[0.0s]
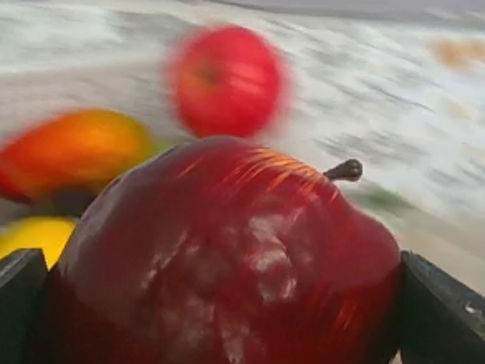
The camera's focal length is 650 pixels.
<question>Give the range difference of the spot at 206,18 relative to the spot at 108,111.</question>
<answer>Roughly 168 millimetres farther from the camera.</answer>
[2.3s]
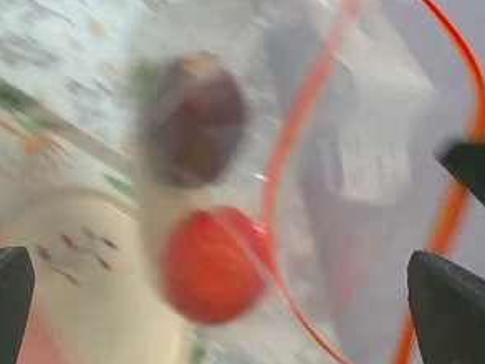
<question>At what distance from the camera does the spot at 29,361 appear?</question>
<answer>489 millimetres or so.</answer>
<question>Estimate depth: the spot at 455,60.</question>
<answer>738 millimetres or so.</answer>
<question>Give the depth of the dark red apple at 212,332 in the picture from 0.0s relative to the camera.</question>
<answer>106 millimetres from the camera.</answer>
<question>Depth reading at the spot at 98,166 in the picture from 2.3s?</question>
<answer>610 millimetres, roughly.</answer>
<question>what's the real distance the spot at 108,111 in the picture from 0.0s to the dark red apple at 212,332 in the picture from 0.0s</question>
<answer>About 347 millimetres.</answer>
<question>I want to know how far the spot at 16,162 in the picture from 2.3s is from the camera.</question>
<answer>548 millimetres or so.</answer>
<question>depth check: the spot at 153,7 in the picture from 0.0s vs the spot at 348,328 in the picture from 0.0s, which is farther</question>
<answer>The farther one is the spot at 153,7 in the picture from 0.0s.</answer>
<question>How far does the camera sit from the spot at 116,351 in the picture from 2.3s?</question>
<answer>That's 545 millimetres.</answer>
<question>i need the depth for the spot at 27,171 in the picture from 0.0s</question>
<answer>413 millimetres or so.</answer>
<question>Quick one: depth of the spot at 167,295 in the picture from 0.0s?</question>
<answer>It's about 109 millimetres away.</answer>
